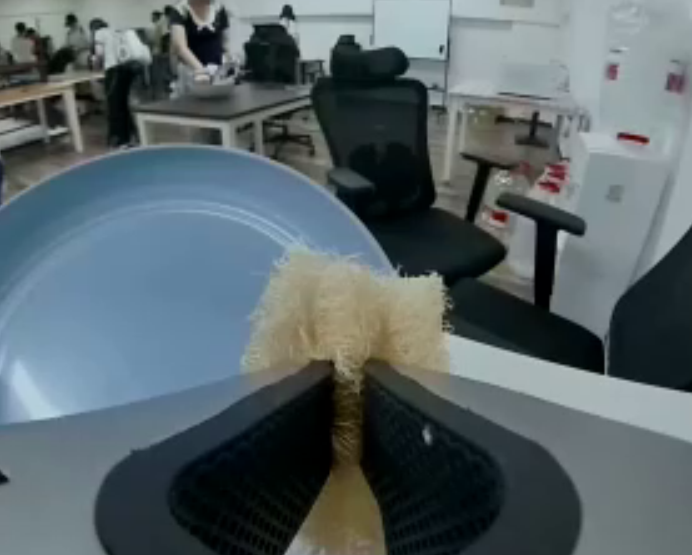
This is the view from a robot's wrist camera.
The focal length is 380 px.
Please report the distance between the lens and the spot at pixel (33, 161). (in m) about 3.37 m
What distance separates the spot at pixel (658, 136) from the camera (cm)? about 93 cm
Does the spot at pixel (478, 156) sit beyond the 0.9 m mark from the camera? yes
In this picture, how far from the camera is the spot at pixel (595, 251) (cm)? about 118 cm
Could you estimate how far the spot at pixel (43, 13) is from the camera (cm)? about 360 cm
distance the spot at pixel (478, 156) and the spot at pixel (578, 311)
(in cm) about 71 cm
